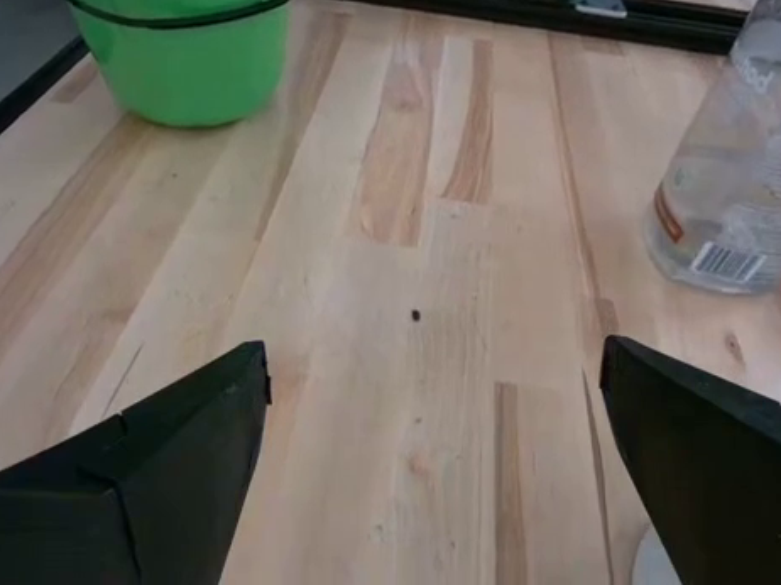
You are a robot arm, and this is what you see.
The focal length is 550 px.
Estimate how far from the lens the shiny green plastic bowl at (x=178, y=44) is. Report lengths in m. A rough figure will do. ~0.31 m
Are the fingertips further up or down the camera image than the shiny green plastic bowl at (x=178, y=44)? down
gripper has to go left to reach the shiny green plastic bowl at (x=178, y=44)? yes
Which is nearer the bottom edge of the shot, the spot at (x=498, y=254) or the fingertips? the fingertips
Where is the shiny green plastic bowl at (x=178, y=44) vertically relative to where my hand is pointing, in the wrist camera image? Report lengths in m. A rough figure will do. 0.07 m up
